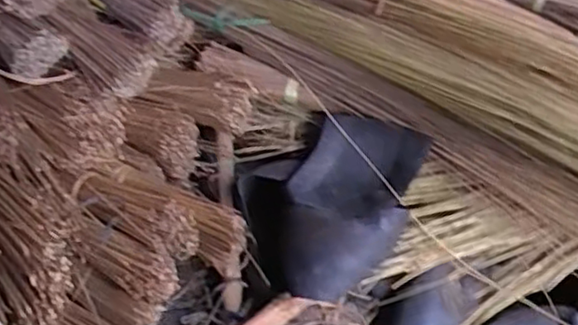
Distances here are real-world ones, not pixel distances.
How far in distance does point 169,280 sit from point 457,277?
14.25 inches

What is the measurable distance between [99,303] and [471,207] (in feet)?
1.593

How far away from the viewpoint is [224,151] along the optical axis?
0.957 metres

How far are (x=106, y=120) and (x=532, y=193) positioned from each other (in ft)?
1.809

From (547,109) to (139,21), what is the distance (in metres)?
0.532

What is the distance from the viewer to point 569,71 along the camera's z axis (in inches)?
32.42

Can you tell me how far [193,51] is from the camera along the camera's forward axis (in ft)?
3.172

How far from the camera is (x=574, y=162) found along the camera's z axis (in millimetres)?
775

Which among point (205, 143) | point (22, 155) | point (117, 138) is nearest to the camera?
point (22, 155)

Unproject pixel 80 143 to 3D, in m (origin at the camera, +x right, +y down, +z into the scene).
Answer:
(-0.246, -0.022, 0.810)

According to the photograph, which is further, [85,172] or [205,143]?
[205,143]

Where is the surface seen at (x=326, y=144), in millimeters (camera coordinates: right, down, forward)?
(52, -24, 915)

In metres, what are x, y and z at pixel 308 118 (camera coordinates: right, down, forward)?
(0.028, -0.062, 0.956)

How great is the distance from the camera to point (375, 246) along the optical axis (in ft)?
2.495

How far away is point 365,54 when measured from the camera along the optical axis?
877 mm

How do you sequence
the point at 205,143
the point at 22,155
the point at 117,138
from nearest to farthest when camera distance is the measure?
the point at 22,155
the point at 117,138
the point at 205,143

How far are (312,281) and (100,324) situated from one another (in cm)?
25.2

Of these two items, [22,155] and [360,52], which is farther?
[360,52]

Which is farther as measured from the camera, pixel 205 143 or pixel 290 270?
pixel 205 143

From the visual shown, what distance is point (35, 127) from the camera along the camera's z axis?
814 mm

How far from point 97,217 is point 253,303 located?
0.218 meters

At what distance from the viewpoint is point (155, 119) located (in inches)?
34.68

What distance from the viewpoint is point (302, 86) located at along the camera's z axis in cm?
93.4
